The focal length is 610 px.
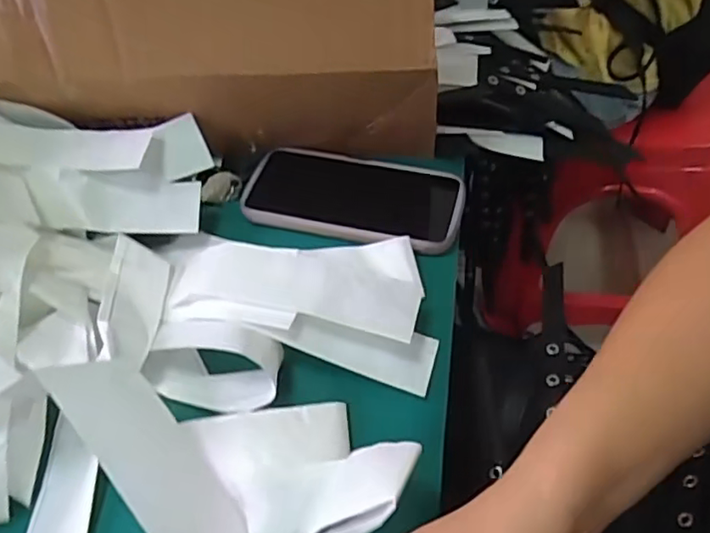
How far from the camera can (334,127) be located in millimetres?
496

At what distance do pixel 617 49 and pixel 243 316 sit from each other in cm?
64.5

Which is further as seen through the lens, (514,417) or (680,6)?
(680,6)

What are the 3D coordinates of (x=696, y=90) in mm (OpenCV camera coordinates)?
(505, -260, 877)

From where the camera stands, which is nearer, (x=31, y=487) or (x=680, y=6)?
(x=31, y=487)

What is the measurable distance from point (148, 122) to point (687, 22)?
0.708 metres

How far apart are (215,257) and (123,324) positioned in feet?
0.247

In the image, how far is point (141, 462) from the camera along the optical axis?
1.009ft

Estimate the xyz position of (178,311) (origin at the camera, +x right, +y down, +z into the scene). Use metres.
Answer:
(-0.118, 0.030, 0.410)

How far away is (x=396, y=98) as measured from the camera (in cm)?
46.2

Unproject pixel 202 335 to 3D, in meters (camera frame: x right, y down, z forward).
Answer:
(-0.095, 0.043, 0.380)

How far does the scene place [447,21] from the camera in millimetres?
635

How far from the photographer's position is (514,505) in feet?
0.798

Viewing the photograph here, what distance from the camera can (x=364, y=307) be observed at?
388mm

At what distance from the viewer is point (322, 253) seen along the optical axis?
42.7cm

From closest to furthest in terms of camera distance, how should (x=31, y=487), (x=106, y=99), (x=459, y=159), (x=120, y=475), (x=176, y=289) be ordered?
(x=120, y=475), (x=31, y=487), (x=176, y=289), (x=106, y=99), (x=459, y=159)

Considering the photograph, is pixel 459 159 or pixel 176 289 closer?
pixel 176 289

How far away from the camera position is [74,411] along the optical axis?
30.3 cm

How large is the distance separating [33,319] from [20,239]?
0.070 m

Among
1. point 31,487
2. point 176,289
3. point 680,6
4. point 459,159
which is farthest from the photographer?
point 680,6

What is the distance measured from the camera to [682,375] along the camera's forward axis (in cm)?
28.5

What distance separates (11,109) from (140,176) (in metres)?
0.122

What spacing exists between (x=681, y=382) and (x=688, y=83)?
789 mm
